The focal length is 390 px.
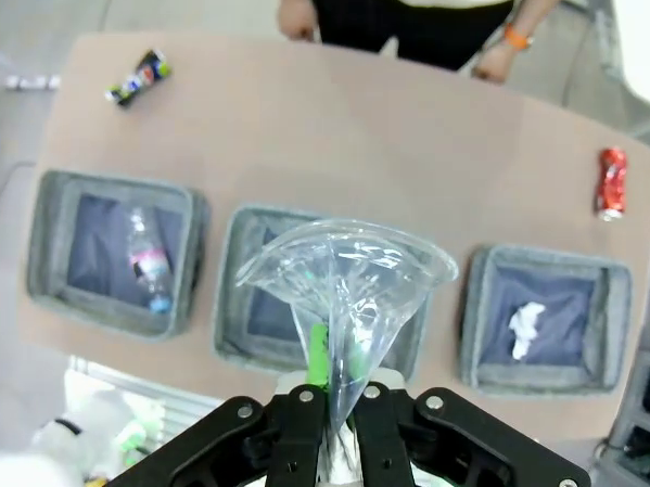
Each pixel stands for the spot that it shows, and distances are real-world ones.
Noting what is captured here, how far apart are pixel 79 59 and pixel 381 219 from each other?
65.1 centimetres

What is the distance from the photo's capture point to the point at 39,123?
150.9 centimetres

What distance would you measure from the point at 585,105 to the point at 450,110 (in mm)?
1376

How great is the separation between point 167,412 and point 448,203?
0.674 metres

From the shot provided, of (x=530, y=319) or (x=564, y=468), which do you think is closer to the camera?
(x=564, y=468)

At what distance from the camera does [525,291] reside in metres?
0.585

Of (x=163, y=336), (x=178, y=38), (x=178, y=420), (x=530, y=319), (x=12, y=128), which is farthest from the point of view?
(x=12, y=128)

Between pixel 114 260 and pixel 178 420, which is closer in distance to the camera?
pixel 114 260

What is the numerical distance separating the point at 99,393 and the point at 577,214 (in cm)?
100.2

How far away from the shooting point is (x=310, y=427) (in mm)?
93

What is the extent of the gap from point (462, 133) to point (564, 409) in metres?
0.523

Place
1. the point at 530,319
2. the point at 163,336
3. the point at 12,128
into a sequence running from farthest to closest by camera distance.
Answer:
the point at 12,128, the point at 530,319, the point at 163,336

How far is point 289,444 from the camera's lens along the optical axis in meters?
0.086

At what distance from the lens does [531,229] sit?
0.599 metres

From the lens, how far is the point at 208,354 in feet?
1.943

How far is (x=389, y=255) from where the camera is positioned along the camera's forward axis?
0.156m

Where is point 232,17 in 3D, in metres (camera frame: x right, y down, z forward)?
(-0.401, -0.980, 1.506)

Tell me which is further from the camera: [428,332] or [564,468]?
[428,332]

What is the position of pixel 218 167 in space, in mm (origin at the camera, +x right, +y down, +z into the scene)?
(-167, -119, 603)

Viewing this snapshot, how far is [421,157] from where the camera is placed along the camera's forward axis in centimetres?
60.3

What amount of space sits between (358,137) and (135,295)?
17.22 inches

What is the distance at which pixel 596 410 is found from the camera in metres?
0.583

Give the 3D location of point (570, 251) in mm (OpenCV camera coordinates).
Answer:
(423, 12, 597)
